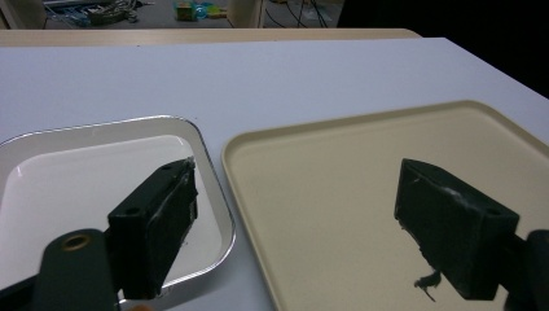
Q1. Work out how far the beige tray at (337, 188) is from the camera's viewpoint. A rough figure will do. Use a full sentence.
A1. The camera sees the beige tray at (337, 188) at a depth of 242 millimeters.

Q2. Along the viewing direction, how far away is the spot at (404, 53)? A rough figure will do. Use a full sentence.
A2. The z-distance from the camera to the spot at (404, 53) is 492 millimeters.

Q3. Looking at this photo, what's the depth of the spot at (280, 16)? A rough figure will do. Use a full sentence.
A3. From where the picture was taken, the spot at (280, 16) is about 1894 millimeters away.

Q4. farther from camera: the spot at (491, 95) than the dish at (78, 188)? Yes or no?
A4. yes

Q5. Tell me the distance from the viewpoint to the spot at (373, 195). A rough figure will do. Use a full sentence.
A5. The spot at (373, 195) lies at roughly 245 millimeters from the camera.

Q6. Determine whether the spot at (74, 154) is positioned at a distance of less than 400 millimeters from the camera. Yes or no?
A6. yes

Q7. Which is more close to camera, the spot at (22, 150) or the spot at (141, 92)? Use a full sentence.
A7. In the comparison between the spot at (22, 150) and the spot at (141, 92), the closer to the camera is the spot at (22, 150).

